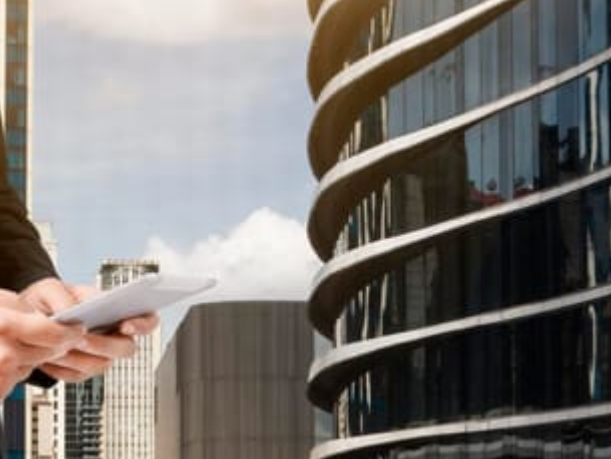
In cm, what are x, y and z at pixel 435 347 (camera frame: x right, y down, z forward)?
(355, 323, 5106)

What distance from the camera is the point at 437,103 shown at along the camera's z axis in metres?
51.0

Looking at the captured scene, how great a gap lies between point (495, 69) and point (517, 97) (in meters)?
1.77

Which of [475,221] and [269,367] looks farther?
[269,367]

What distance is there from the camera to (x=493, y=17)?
160 ft

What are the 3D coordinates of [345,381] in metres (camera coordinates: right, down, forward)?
(1.26, 4.78, 58.79)

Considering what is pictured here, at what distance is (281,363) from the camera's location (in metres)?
76.9

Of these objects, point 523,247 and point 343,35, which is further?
point 343,35

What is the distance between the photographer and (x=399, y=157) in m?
52.2

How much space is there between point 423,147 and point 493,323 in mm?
5805

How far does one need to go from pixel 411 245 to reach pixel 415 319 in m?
2.19

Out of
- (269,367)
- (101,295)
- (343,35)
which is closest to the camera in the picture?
(101,295)

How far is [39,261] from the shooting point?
2218 millimetres

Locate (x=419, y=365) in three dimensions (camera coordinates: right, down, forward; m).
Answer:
(3.18, 3.80, 52.13)

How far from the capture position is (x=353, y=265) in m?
54.8

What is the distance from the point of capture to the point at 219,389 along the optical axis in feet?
255

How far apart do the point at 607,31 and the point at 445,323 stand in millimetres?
10382

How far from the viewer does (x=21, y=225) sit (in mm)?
2281

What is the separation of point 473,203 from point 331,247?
43.8 feet

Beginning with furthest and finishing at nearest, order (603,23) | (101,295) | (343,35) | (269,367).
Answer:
(269,367)
(343,35)
(603,23)
(101,295)

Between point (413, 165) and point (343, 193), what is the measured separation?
184 inches

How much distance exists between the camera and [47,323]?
1.73 meters

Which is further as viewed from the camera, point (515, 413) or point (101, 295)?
point (515, 413)
